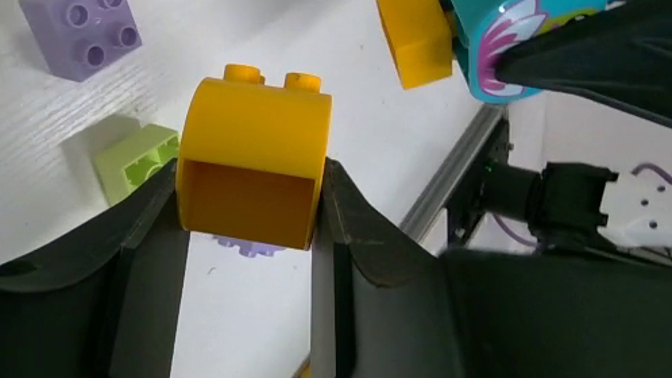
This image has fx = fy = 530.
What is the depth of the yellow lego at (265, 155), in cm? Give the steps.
True size ≈ 3.1 cm
Opposite edges: (182, 143), (323, 165)
Size in pixels = √((323 − 182)² + (165 − 143)²) = 143 px
Distance from the camera = focal length × true size ÷ size in pixels = 530 × 3.1 ÷ 143 = 11.5 cm
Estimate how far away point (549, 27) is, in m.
0.153
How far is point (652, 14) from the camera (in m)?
0.142
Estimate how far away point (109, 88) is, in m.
0.223
